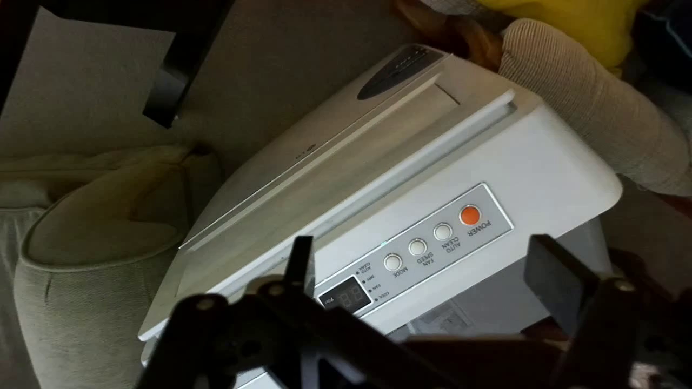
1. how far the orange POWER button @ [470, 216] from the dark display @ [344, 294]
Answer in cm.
13.0 centimetres
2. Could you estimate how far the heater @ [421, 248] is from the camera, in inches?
13.4 inches
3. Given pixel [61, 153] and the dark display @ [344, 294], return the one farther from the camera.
pixel [61, 153]
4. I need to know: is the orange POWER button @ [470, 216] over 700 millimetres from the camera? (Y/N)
N
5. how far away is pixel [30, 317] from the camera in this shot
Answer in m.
0.554 metres
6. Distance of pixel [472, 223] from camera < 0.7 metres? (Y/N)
Y
